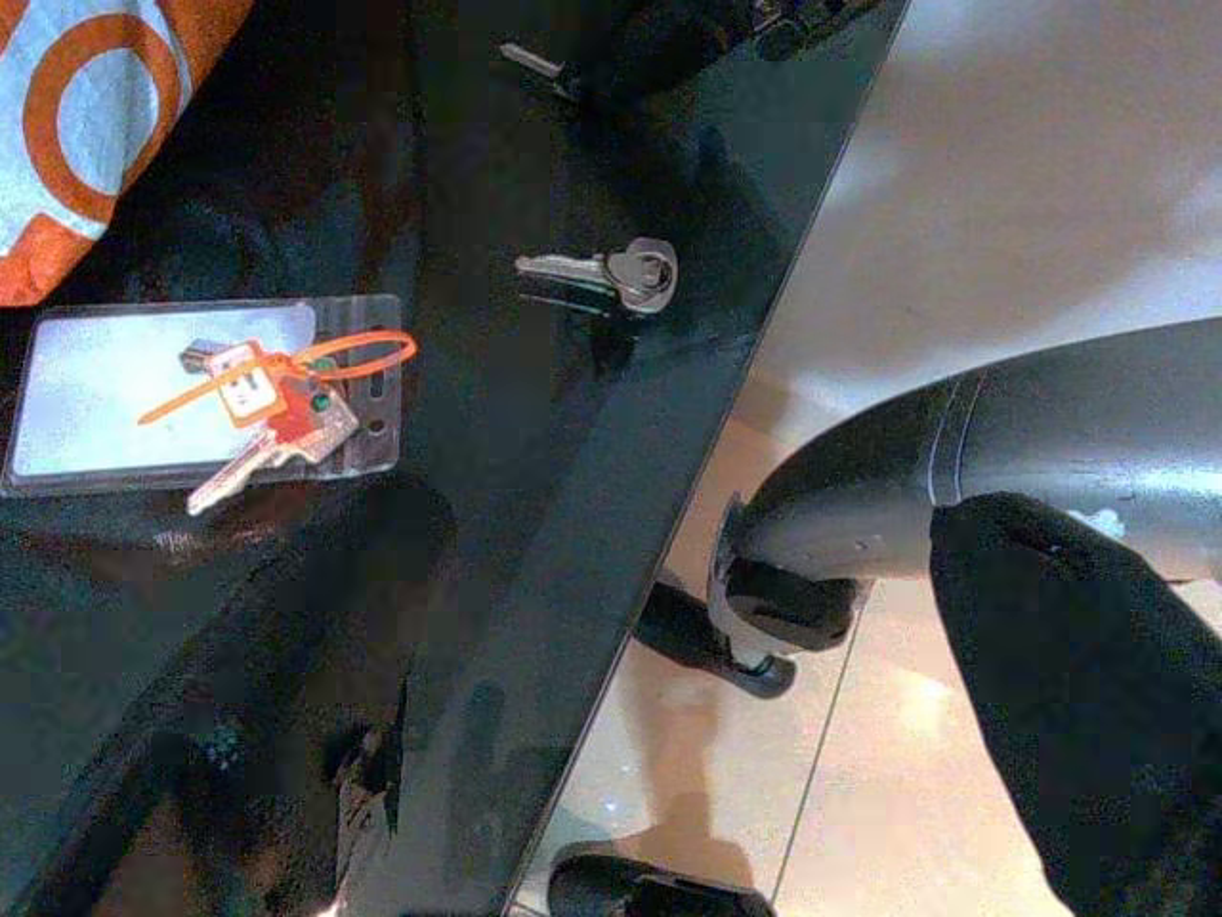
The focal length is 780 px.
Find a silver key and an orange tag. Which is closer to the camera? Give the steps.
Silver key: pixel (638, 276), depth ≈ 26.0 cm
Orange tag: pixel (252, 396), depth ≈ 20.2 cm
Comparison: 20.2 < 26.0
Closer to the camera: orange tag
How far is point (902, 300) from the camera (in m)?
0.665
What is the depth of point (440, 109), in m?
0.284
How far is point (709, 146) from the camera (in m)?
0.294
